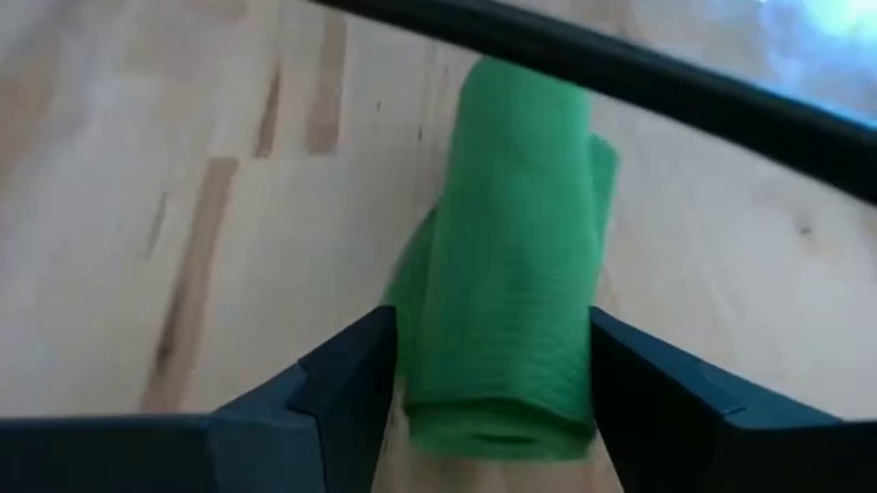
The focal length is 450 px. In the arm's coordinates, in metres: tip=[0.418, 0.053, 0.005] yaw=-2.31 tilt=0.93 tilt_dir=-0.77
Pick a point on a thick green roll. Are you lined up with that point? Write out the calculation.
Thick green roll: pixel (491, 289)
Where the gripper would land if lowered vertically: (490, 323)
Error right in the image: about -0.002 m
Error up in the image: about -0.002 m
Image right, in the arm's axes = (cos(yaw), sin(yaw)) = (cos(-2.31), sin(-2.31)) = (-0.674, -0.739)
Image up, in the arm's axes = (-sin(yaw), cos(yaw)) = (0.739, -0.674)
Move = error right * image right + error up * image up = -0.002 * (-0.674, -0.739) + (-0.002) * (0.739, -0.674) = (0.000, 0.003) m
Goal = tip + move = (0.418, 0.053) + (0.000, 0.003) = (0.418, 0.056) m
Distance to move = sqrt(0.000^2 + 0.003^2) = 0.003 m
Lined up (within 0.02 m)? 0.003 < 0.02, so yes
